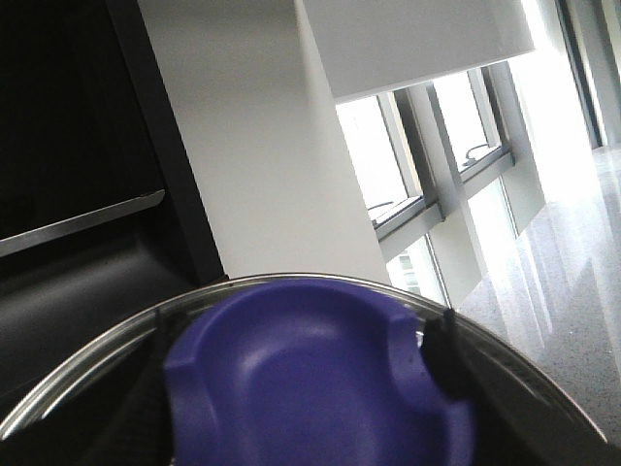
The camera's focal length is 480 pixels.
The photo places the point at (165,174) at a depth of 46.2 centimeters.
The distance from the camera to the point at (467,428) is 8.8 centimeters.
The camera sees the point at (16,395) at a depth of 35.6 centimeters.
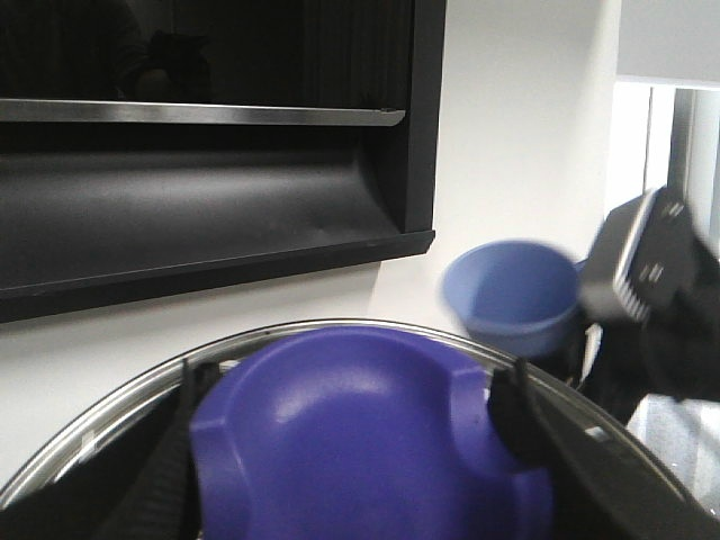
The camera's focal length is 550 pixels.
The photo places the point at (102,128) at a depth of 37.6 centimeters.
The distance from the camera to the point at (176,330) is 45.4 centimeters.
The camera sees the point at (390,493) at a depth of 9.5 centimeters.
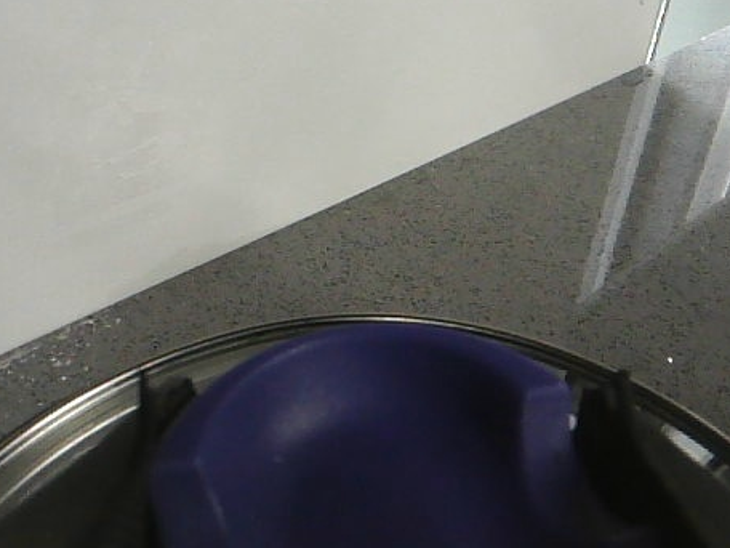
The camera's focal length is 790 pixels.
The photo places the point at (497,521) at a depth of 10.0 centimeters.
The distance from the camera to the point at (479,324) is 41.5 centimeters.
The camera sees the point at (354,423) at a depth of 11.0 centimeters.
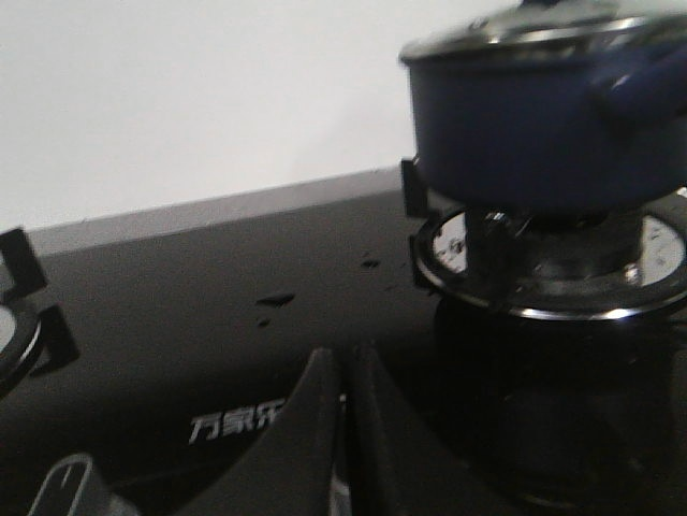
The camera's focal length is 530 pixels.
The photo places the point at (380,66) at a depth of 55.6 centimeters.
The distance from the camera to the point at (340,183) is 56.1 centimeters.
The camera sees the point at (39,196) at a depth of 55.1 centimeters.
